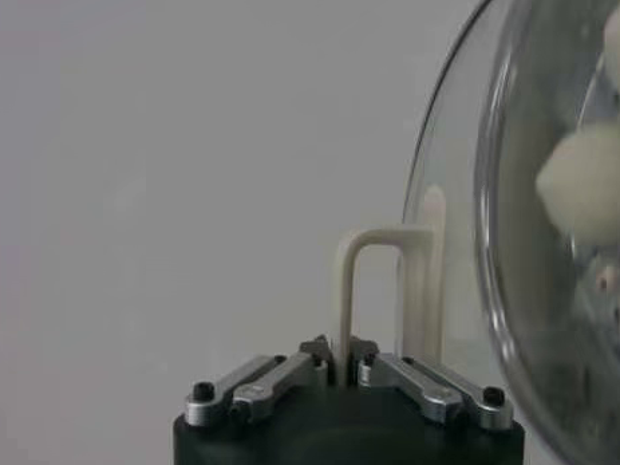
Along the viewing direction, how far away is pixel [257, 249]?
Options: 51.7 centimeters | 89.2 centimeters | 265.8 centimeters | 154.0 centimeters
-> 51.7 centimeters
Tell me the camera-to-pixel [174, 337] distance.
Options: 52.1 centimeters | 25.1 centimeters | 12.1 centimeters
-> 52.1 centimeters
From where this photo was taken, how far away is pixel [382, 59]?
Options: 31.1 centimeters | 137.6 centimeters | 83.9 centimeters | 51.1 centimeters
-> 51.1 centimeters
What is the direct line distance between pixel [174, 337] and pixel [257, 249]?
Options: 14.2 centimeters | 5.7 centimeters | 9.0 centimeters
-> 14.2 centimeters
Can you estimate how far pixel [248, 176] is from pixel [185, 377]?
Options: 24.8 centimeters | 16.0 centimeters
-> 24.8 centimeters
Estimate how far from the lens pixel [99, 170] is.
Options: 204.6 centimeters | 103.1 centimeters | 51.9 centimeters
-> 51.9 centimeters
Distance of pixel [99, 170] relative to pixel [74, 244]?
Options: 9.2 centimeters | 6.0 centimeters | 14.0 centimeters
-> 9.2 centimeters
